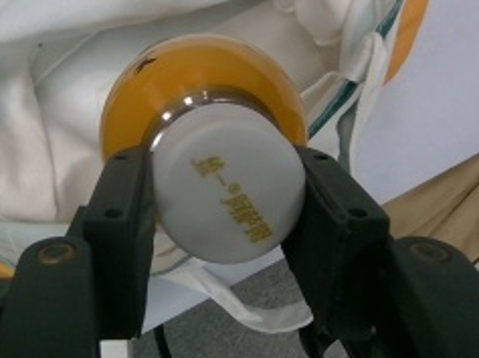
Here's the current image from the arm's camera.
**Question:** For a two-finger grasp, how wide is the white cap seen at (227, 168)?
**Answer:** About 3.1 centimetres, judging by the image.

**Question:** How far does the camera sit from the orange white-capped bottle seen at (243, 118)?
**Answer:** Roughly 8.8 centimetres from the viewpoint.

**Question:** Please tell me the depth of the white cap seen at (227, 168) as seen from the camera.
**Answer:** That's 8.9 centimetres.

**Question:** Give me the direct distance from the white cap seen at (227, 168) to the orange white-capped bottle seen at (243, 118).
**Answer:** My estimate is 1.1 centimetres.

